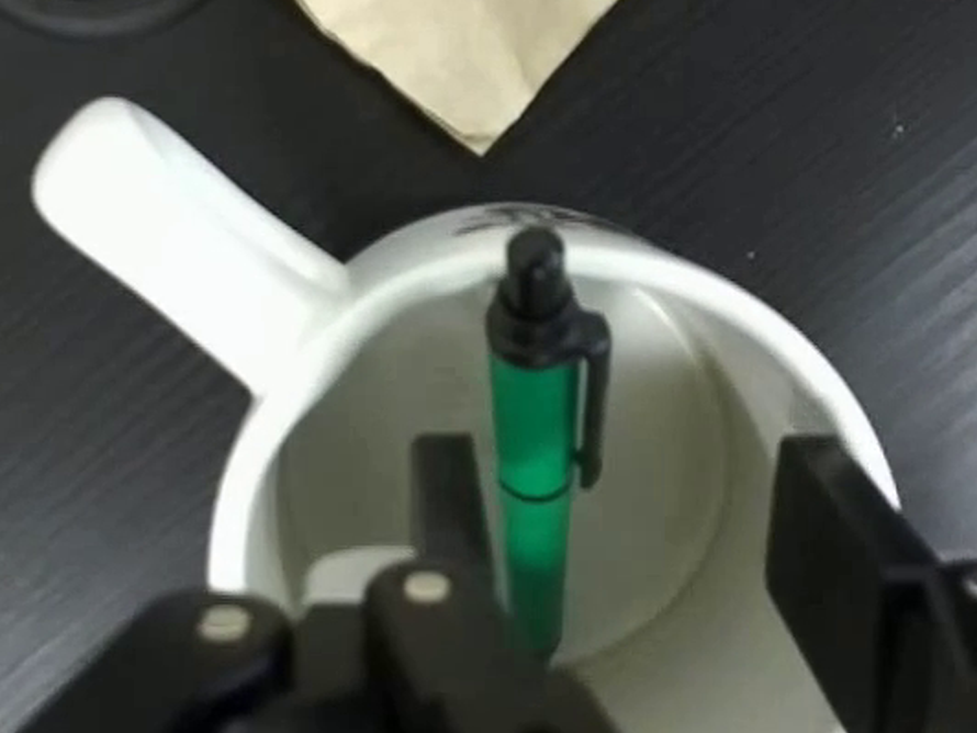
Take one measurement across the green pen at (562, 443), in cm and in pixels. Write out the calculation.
Real size ≈ 1.4 cm
Edges: (494, 443), (601, 443)
Apparent size = 601 - 494 = 107 px
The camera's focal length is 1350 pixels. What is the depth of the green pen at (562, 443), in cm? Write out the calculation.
Depth = focal length * real size / apparent size = 1350 * 1.4 / 107 = 17.7 cm
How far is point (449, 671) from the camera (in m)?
0.11
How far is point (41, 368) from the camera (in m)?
0.27
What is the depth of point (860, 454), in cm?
16.5
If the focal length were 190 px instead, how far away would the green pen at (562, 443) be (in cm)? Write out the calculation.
Depth = focal length * real size / apparent size = 190 * 1.4 / 107 = 2.5 cm
